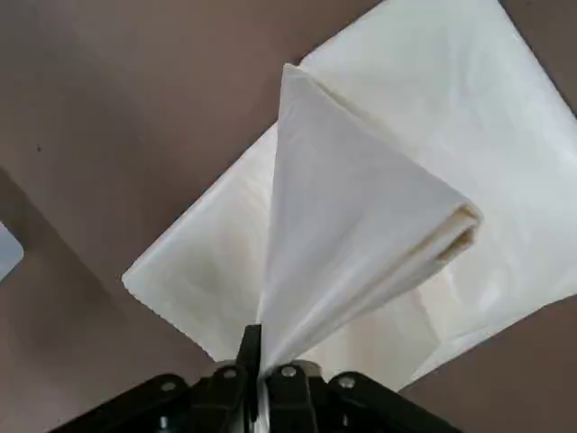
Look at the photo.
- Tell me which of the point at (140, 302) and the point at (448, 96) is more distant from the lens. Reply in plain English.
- Farther: the point at (140, 302)
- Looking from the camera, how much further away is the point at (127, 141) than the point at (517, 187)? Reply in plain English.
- Around 2 inches, I think.
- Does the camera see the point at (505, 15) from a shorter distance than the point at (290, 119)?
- nope
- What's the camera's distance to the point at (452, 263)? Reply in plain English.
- Close to 11 inches.
